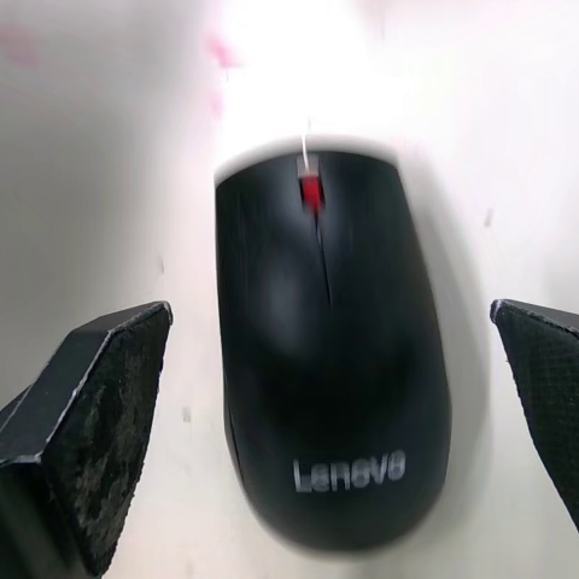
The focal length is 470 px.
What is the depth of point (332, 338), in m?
0.115
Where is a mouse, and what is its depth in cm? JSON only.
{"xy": [337, 395], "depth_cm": 10.9}
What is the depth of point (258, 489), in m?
0.115
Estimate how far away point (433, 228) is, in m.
0.164
